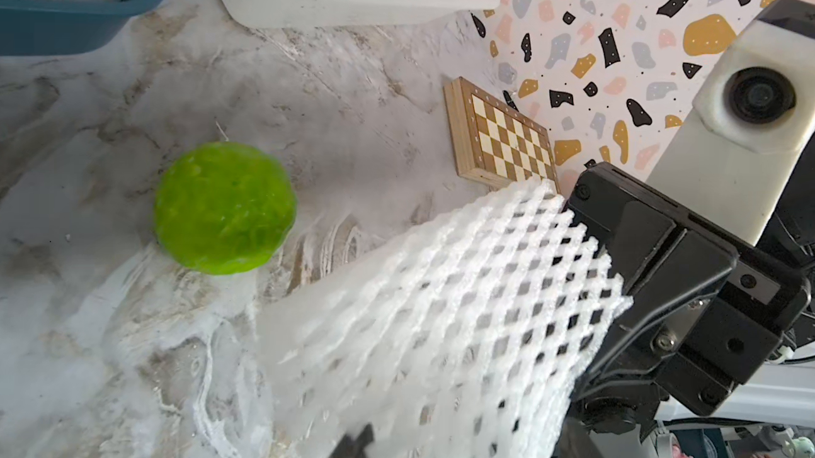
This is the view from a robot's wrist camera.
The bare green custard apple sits 9 inches from the camera.
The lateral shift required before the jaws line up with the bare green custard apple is 5 inches left.
